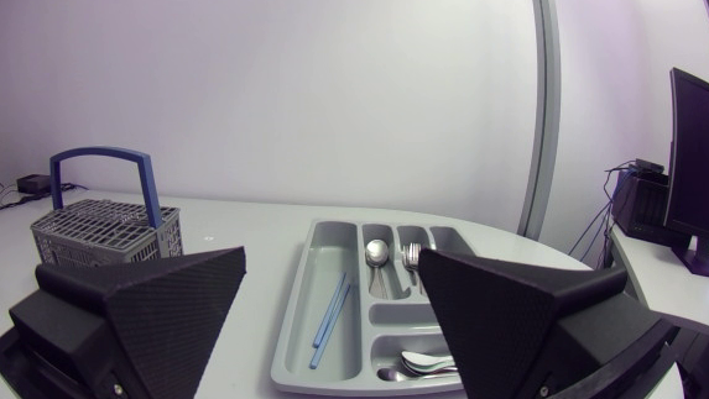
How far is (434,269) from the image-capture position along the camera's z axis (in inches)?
3.57

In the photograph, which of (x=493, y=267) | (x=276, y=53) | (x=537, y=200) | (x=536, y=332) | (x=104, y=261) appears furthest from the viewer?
(x=276, y=53)

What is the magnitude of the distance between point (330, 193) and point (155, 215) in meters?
0.57

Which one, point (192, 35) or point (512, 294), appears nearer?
point (512, 294)

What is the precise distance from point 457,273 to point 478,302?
13 mm

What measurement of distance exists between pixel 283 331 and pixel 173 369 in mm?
227

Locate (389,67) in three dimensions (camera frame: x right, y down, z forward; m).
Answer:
(0.102, -0.370, 0.726)

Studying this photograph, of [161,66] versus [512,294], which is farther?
[161,66]

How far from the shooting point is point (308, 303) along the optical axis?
0.37m

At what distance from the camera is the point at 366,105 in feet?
2.47

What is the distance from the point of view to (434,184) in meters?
0.84

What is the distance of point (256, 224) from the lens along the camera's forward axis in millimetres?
625

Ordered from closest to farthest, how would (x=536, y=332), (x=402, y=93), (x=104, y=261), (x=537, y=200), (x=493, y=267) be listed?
(x=536, y=332)
(x=493, y=267)
(x=104, y=261)
(x=537, y=200)
(x=402, y=93)

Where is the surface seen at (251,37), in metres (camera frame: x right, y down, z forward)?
(-0.284, -0.455, 0.659)

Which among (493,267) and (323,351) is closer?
(493,267)

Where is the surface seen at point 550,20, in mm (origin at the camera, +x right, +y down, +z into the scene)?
(516, -444, 479)

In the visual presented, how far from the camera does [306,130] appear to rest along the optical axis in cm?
75.5

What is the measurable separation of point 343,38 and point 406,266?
612 mm

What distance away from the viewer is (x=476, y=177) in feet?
2.77

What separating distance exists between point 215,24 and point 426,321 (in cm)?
87.9

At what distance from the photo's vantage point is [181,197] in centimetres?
76.7

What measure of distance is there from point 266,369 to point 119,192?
89.3 centimetres

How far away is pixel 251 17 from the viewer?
63.9 centimetres
